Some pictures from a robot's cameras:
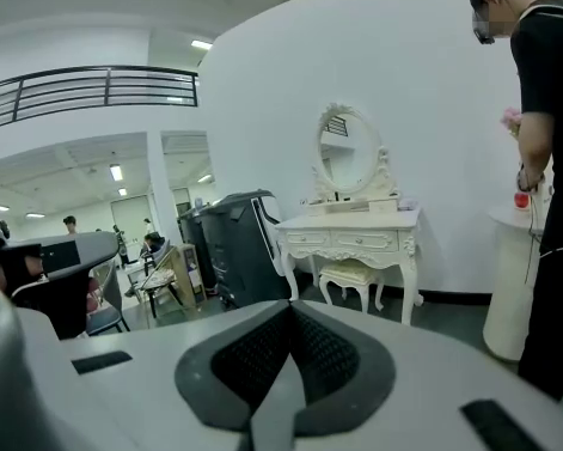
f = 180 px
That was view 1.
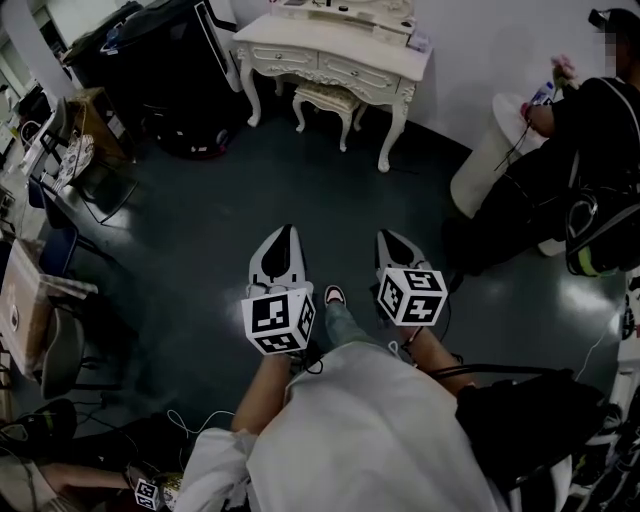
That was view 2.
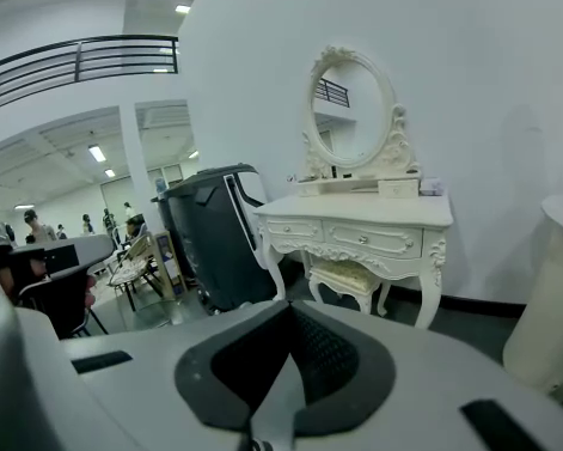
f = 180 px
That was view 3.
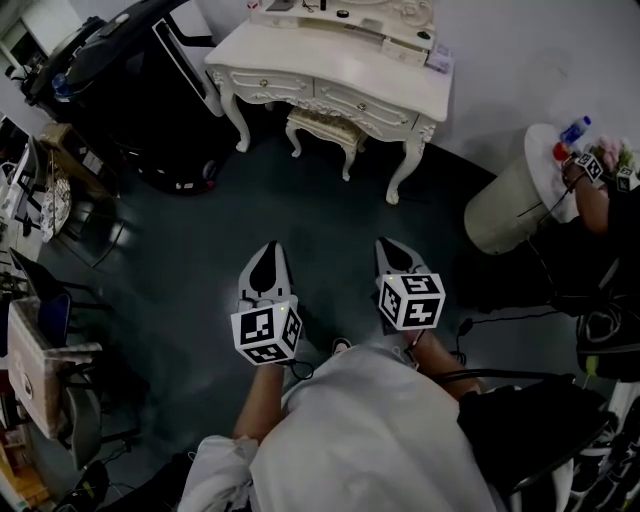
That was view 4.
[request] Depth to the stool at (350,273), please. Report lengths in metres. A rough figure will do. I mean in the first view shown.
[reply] roughly 1.1 meters
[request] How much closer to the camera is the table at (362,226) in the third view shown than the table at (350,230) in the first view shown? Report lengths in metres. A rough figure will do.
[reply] 0.3 meters
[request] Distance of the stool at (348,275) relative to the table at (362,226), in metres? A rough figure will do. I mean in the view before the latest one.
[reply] roughly 0.3 meters
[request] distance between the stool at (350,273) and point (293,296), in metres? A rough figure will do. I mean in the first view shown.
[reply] roughly 0.6 meters
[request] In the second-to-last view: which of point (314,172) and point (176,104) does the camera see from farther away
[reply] point (176,104)
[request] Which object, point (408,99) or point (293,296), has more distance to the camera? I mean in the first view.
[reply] point (293,296)
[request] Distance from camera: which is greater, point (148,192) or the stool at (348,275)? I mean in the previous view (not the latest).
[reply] point (148,192)
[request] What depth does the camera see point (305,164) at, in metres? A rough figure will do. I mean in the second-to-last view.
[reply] roughly 1.1 meters
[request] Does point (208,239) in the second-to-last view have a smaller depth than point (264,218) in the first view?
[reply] yes
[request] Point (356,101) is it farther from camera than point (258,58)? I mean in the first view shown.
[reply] no
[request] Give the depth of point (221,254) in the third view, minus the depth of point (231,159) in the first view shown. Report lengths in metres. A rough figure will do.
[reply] -1.1 meters
